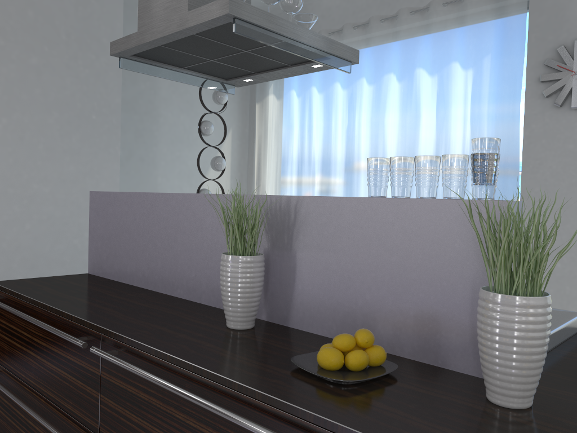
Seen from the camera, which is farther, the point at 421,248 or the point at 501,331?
the point at 421,248

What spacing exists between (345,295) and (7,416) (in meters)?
1.70

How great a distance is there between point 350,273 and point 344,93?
3.91 meters

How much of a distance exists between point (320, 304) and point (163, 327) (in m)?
0.52

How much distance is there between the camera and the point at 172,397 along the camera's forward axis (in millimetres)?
1351

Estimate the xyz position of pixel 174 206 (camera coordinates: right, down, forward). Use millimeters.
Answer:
(-491, -43, 2160)

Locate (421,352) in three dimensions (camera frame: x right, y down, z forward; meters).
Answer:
(0.36, 0.37, 1.37)

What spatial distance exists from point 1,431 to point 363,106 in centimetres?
403

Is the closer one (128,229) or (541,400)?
(541,400)

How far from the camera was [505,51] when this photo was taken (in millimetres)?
4042

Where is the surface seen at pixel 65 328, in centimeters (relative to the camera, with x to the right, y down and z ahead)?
(-81, 40, 181)

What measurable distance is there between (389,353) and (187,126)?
4.64 metres

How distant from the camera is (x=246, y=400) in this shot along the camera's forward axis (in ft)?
3.77

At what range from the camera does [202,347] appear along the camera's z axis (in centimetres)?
144

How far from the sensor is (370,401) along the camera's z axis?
1.08 m

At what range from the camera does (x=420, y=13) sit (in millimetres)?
4637

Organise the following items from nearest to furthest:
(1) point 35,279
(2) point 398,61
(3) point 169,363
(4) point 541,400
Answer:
(4) point 541,400, (3) point 169,363, (1) point 35,279, (2) point 398,61

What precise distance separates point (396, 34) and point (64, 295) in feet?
12.8

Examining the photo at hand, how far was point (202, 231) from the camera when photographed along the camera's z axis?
203cm

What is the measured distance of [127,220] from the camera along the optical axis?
7.97ft

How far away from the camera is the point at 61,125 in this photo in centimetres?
375

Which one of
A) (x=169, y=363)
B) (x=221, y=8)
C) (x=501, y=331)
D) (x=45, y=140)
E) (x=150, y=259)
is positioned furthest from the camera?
(x=45, y=140)

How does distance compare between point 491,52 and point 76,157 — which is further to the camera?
point 491,52
